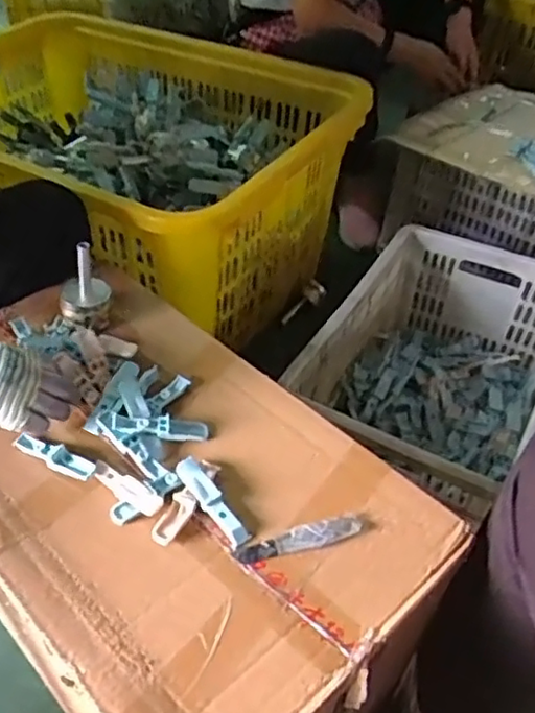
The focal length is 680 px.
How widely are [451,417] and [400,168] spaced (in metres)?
0.532

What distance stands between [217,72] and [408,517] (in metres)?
1.087

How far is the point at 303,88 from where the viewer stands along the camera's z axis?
1.326 meters

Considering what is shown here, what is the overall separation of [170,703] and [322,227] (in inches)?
39.08

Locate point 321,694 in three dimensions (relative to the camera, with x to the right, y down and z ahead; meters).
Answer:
(0.041, 0.266, 0.530)

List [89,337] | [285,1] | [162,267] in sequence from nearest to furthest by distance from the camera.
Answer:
[89,337] < [162,267] < [285,1]

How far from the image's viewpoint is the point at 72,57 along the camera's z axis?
1.559 meters

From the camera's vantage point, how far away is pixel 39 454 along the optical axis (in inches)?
26.83

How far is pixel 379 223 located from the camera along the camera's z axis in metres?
1.540

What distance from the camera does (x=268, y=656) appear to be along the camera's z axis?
554 millimetres

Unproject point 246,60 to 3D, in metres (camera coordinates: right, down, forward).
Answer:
(-0.047, -0.592, 1.373)

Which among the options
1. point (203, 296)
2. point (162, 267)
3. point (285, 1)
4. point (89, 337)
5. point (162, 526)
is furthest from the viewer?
point (285, 1)

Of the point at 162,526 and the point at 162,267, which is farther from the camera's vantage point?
the point at 162,267

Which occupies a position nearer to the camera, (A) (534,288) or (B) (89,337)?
(B) (89,337)

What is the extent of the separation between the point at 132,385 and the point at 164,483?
0.420 ft

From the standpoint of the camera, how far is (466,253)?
1140 millimetres

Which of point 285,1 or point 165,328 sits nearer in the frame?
point 165,328

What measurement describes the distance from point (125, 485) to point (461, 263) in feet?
2.398

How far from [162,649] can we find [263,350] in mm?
868

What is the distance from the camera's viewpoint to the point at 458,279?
3.862 ft

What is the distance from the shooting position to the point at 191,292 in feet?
3.540

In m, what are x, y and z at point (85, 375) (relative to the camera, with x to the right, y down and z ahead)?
(-0.207, 0.022, 0.747)

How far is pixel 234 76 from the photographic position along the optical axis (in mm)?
1401
